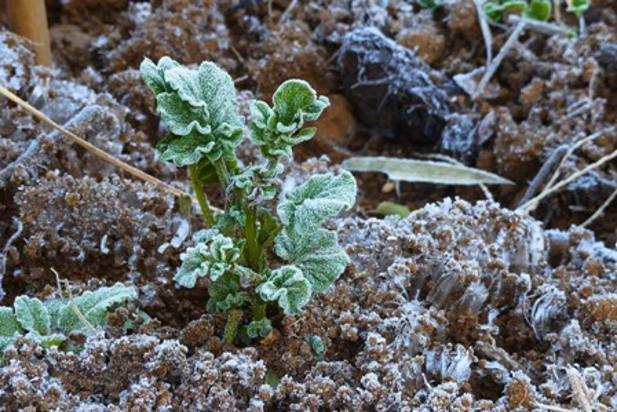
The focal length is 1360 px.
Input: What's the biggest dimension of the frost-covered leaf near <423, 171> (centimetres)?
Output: About 8.9 cm
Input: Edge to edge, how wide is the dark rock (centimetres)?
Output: About 4.7 cm
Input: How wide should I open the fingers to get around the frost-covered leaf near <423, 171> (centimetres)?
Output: About 1.1 cm
